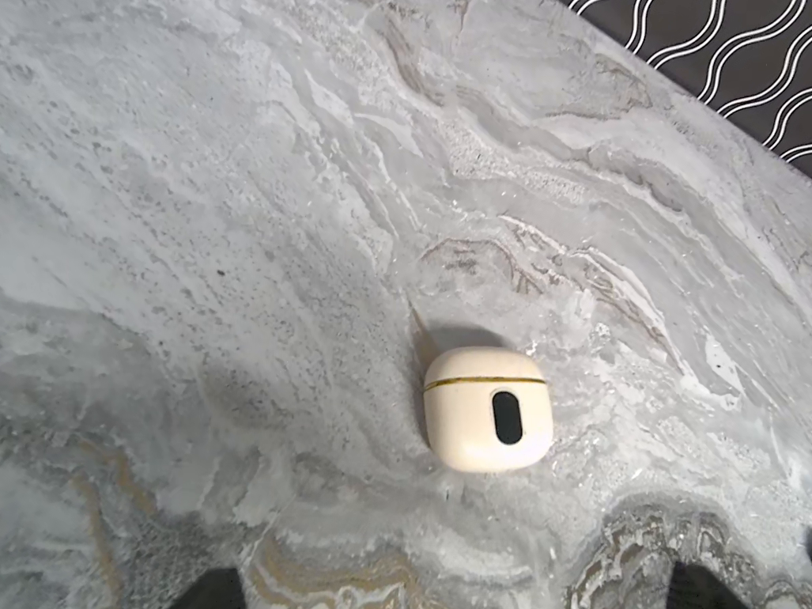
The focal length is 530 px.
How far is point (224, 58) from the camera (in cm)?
23.5
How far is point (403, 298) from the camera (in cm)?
23.0
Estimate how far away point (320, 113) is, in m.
0.248
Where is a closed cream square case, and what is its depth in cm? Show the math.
Position in the image: (486, 419)
Opposite edges: (425, 415), (552, 403)
Size in pixels = sqrt((552 - 425)^2 + (415 - 403)^2) = 128 px
Physical size ≈ 5.2 cm
Distance = focal length * physical size / size in pixels = 530 * 5.2 / 128 = 21.5 cm
